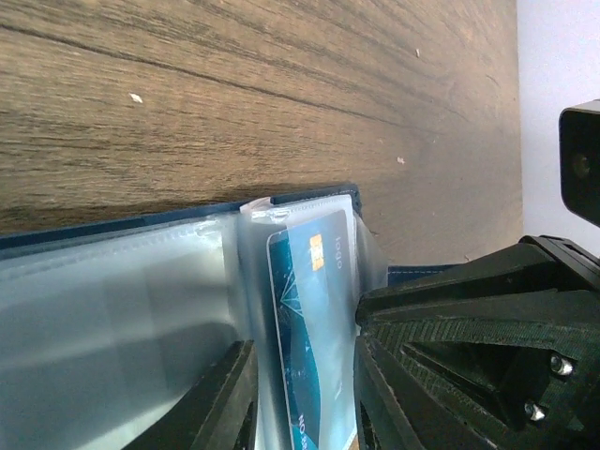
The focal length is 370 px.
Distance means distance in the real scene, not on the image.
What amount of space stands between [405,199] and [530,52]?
21.79 inches

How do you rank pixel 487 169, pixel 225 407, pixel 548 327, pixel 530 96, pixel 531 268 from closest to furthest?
1. pixel 225 407
2. pixel 548 327
3. pixel 531 268
4. pixel 487 169
5. pixel 530 96

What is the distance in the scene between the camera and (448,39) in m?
0.282

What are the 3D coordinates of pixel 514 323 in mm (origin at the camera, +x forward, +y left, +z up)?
(115, -67, -30)

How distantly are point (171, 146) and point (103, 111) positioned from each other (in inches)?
0.68

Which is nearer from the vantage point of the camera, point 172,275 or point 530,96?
point 172,275

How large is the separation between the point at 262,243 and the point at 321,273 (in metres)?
0.026

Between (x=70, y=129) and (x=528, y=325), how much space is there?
0.134 m

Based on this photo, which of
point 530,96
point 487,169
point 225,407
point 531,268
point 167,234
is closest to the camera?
point 225,407

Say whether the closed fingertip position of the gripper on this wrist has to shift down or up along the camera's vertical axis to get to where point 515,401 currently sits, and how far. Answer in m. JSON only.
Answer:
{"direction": "down", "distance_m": 0.029}

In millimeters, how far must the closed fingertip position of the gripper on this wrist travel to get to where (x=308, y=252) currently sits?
33

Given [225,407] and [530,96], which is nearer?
[225,407]

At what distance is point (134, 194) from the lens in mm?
85

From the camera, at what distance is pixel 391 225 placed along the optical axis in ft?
0.642

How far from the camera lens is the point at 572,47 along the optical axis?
1.821 ft

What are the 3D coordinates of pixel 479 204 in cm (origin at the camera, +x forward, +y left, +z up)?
(35.2, -16.9, 2.3)

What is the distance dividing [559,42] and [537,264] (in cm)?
60.3

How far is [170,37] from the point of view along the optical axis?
0.305 feet

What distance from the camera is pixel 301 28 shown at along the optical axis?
13.6cm

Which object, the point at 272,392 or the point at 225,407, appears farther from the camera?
the point at 272,392

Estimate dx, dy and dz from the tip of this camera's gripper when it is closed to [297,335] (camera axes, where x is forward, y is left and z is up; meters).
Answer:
(0.014, 0.002, 0.003)

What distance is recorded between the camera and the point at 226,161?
0.352 feet

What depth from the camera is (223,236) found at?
10.2cm

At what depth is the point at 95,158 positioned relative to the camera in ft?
0.258

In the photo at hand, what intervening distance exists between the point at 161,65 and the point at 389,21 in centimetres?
15.1

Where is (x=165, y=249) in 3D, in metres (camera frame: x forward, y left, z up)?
(0.089, 0.034, -0.005)

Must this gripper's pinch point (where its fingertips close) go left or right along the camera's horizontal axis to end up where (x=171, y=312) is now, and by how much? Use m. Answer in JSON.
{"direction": "left", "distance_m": 0.033}
